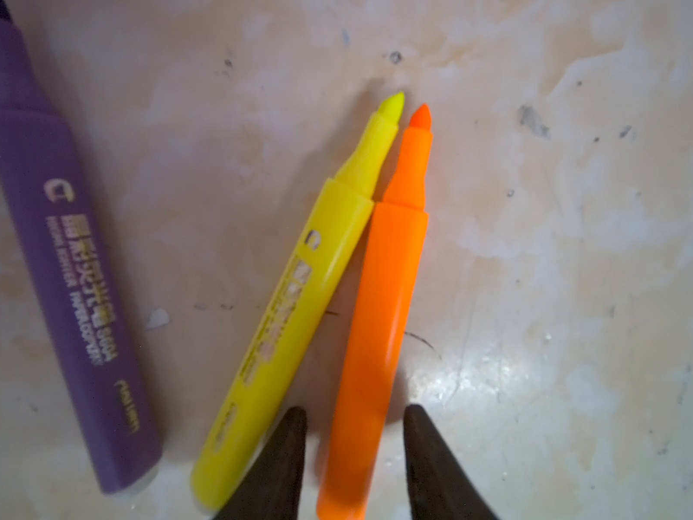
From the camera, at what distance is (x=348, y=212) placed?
0.248 ft

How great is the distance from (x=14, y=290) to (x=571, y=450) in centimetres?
18.9

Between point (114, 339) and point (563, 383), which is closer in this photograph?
point (114, 339)

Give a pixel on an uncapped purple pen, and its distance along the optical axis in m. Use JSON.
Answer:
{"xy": [67, 270], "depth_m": 0.074}

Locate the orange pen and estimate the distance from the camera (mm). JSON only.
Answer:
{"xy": [387, 292], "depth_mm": 77}

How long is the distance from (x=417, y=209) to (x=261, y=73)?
55 mm

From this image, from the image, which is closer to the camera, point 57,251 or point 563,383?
point 57,251

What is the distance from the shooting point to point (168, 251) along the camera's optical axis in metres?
0.086

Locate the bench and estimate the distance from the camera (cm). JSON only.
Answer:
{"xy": [584, 270], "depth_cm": 9.6}

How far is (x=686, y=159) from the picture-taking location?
9.3cm

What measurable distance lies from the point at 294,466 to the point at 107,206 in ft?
0.278

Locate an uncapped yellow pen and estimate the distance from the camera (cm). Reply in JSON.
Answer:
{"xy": [293, 315], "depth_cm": 7.9}

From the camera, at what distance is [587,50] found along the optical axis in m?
0.085

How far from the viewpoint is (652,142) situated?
9.1 centimetres

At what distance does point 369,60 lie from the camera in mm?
81

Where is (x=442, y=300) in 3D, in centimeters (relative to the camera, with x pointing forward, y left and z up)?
(9.4, -3.1, -1.2)

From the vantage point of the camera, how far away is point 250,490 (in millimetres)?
63

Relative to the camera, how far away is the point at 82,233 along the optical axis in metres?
0.076

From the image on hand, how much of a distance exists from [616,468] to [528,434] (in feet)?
0.137

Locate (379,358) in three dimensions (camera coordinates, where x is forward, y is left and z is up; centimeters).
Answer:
(7.9, -0.9, -2.5)
